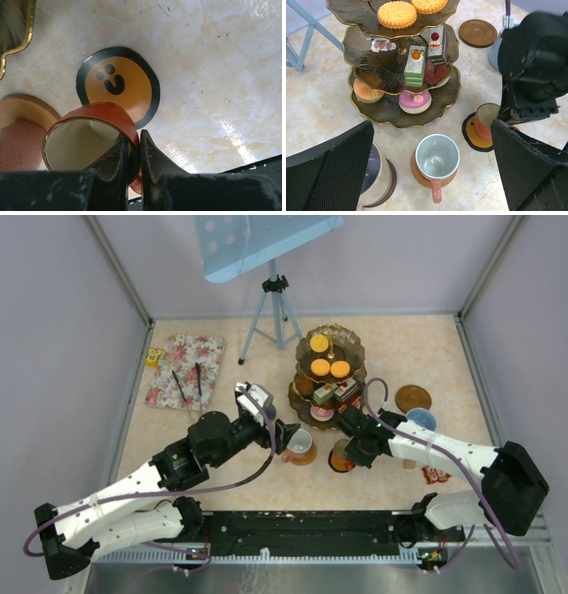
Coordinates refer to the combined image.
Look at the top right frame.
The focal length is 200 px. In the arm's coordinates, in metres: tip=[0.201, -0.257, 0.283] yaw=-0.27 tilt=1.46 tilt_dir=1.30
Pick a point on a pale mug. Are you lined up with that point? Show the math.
Pale mug: pixel (379, 174)
Going straight down, the gripper lands at: (428, 179)
Offset right in the picture ≈ -0.065 m
Offset up in the picture ≈ -0.002 m
Picture right, in the arm's axes = (cos(yaw), sin(yaw)) = (cos(-0.27), sin(-0.27)) = (0.964, -0.267)
Picture up, in the arm's axes = (-sin(yaw), cos(yaw)) = (0.267, 0.964)
Move = offset right × picture right + offset up × picture up = -0.065 × (0.964, -0.267) + (-0.002) × (0.267, 0.964) = (-0.063, 0.015) m
Target = tip + move = (0.201, -0.257) + (-0.063, 0.015) = (0.138, -0.242) m
Distance to move = √((-0.063)² + 0.015²) = 0.065 m
Lined up (within 0.02 m)? 0.065 ≥ 0.02, so no
